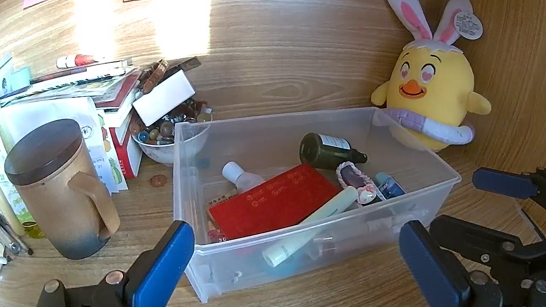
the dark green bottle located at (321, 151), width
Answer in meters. 0.04 meters
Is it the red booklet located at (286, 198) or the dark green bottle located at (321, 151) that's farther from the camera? The dark green bottle
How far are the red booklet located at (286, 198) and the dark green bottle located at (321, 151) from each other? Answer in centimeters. 7 centimeters
